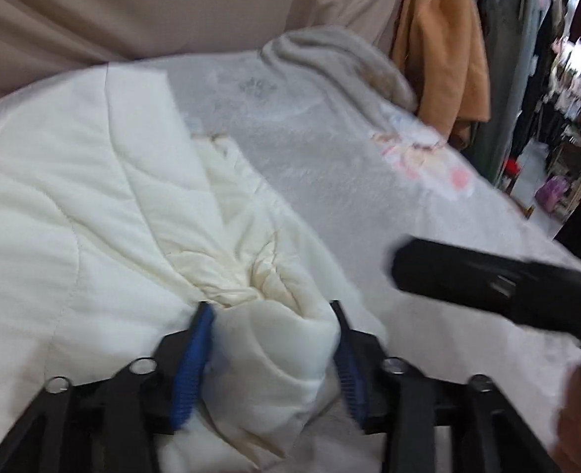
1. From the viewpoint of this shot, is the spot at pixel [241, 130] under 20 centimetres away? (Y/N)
N.
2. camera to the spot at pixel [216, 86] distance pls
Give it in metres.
I'd estimate 0.454 metres.
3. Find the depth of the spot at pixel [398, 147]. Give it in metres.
The depth is 0.501 metres.
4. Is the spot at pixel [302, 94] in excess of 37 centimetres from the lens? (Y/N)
Y.
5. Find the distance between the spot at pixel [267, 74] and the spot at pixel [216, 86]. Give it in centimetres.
My estimate is 11.3 centimetres.
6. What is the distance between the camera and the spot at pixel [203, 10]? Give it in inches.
I'd estimate 17.2 inches.
